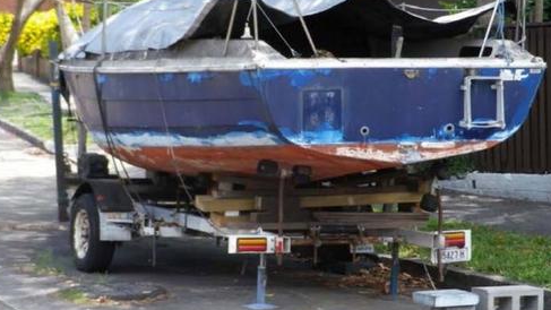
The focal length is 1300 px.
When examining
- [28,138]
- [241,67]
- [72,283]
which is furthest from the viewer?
[28,138]

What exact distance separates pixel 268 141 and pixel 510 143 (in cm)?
729

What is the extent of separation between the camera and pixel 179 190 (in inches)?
446

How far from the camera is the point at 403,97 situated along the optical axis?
9.48 meters

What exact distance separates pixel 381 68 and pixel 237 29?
4.35 feet

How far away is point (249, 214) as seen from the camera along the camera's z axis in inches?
407

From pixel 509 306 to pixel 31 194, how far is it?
9263 millimetres

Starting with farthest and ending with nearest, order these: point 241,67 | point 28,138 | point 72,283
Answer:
point 28,138, point 72,283, point 241,67

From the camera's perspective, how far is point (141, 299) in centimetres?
1037

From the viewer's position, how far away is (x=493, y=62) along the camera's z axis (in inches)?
385

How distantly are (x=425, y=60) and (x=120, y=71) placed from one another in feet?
8.43

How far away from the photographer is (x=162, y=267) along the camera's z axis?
12253 millimetres

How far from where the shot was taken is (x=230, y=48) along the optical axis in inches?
374

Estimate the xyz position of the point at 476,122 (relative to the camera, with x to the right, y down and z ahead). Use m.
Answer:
(1.50, -0.24, 9.74)

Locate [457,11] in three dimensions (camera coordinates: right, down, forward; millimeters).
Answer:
(1651, -1297, 11807)

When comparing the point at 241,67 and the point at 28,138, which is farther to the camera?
the point at 28,138

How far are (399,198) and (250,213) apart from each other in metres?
1.25

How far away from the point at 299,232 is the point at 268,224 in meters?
0.37

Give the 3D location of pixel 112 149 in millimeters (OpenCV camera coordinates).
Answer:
(-1445, -45, 11533)

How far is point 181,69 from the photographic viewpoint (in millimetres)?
9810

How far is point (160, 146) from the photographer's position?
10514 millimetres

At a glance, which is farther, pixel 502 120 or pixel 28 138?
pixel 28 138
